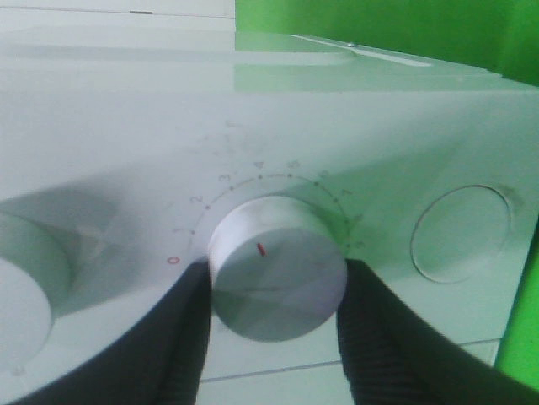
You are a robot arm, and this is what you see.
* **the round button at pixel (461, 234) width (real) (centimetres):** 3
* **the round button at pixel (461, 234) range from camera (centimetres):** 14
